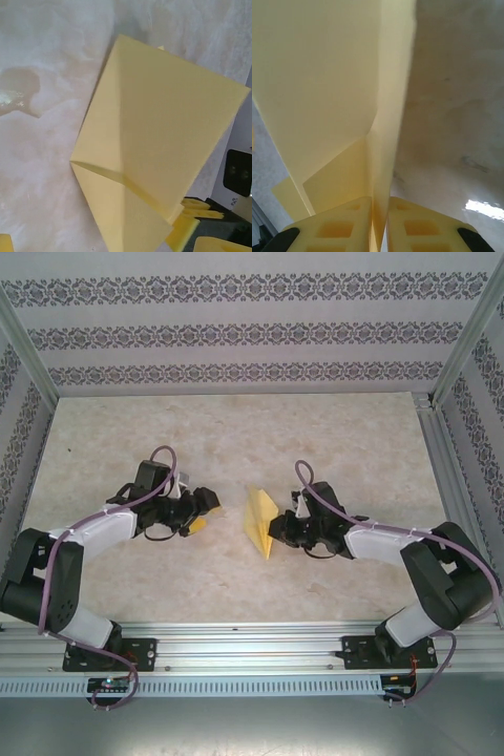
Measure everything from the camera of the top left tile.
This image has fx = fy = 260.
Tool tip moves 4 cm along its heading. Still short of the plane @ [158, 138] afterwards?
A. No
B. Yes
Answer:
B.
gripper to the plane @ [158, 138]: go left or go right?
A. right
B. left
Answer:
A.
